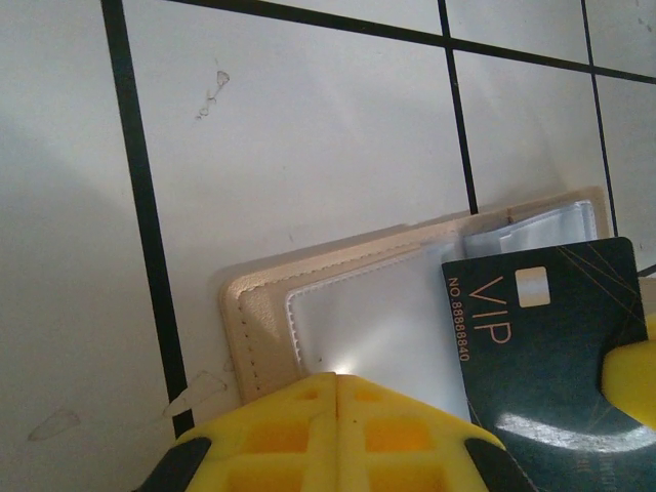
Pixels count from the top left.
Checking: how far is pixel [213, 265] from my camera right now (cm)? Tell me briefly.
Measured from the camera, pixel [213, 265] is 8.6 centimetres away.
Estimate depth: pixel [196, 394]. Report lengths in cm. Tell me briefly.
Pixel [196, 394] appears at a camera distance of 8.3 centimetres.
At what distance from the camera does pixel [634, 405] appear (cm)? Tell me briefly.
From the viewpoint of this photo, pixel [634, 405] is 10.6 centimetres away.
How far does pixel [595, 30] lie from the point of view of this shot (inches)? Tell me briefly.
The camera sees pixel [595, 30] at a depth of 7.4 inches.
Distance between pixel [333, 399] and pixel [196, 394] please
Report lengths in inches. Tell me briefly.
Pixel [196, 394] lies at a distance from pixel [333, 399] of about 1.1 inches.
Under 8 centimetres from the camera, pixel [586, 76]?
no
